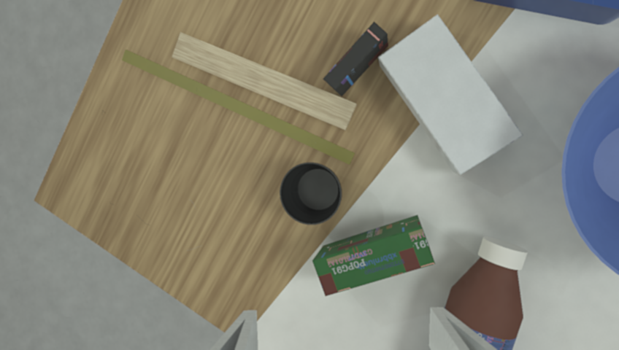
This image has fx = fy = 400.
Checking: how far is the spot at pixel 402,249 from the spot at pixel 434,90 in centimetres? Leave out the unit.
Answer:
11.5
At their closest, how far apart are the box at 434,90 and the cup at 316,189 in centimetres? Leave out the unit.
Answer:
7.4
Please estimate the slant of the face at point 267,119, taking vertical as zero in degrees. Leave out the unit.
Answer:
90
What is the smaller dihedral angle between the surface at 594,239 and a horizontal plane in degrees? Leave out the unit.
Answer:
58
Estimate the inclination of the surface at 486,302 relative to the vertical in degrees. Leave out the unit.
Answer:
63
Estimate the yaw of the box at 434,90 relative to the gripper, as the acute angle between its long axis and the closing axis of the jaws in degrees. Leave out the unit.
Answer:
57
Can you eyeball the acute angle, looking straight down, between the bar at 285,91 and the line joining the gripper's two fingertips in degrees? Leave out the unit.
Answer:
24
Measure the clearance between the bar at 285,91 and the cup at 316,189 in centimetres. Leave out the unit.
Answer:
3.5
